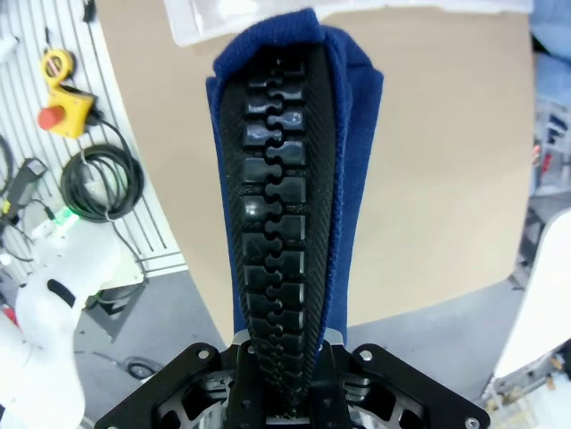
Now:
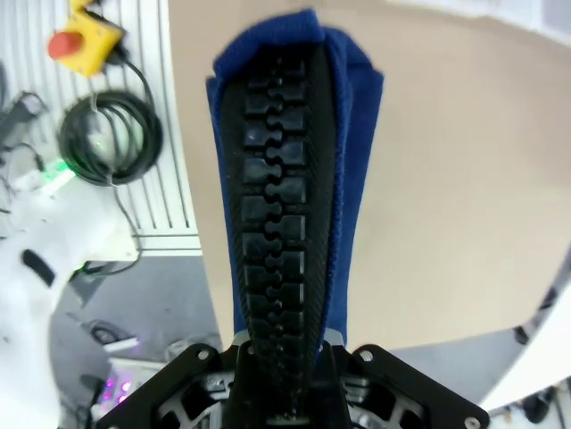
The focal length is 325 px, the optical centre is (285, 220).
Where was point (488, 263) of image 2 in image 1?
[438, 225]
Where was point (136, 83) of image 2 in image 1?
[114, 136]
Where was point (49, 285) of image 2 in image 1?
[71, 306]
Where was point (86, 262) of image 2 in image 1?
[102, 291]
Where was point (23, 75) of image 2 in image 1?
[24, 146]
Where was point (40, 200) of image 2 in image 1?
[54, 241]
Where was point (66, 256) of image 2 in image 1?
[81, 281]
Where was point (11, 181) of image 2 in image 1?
[28, 233]
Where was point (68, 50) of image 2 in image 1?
[55, 121]
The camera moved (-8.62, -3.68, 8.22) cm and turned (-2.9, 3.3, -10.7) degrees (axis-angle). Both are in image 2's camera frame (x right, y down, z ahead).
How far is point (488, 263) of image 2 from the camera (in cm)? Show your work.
In image 1: (438, 225)
Lens distortion: too large to triangulate
Depth ≈ 41.1 cm
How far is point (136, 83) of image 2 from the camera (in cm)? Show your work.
In image 1: (114, 136)
Lens distortion: too large to triangulate
Depth ≈ 39.9 cm
